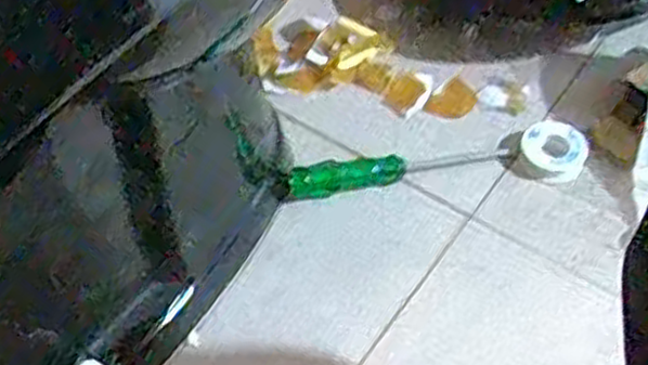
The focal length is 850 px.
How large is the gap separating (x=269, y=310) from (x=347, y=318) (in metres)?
0.061

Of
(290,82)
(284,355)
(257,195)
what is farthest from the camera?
(290,82)

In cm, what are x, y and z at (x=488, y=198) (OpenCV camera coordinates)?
(12.8, 1.3, 66.6)

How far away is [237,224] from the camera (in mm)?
617

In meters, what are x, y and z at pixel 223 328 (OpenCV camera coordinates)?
(-0.069, 0.101, 0.581)

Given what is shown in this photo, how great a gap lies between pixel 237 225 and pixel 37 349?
171mm

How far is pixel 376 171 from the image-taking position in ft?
2.186

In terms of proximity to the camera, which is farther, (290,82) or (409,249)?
(290,82)

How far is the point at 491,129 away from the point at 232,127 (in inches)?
8.61

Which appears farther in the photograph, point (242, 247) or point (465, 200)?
point (465, 200)

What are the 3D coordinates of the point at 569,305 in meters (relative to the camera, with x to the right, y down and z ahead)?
(0.181, 0.091, 0.629)

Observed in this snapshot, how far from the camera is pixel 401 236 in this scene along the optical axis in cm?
66.2

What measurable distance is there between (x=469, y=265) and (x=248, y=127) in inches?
7.72

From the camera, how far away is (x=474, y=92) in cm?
73.4

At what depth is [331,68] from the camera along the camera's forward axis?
29.12 inches

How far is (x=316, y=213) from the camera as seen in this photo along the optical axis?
2.137 ft

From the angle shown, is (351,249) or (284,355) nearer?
(284,355)

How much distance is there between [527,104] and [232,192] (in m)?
0.270

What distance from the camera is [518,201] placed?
672 mm

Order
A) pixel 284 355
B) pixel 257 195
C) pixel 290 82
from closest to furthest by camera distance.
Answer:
pixel 284 355, pixel 257 195, pixel 290 82

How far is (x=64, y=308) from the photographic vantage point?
513 millimetres

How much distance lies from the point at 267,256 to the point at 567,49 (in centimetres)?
36.7

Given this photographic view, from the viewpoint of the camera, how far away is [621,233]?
25.97 inches
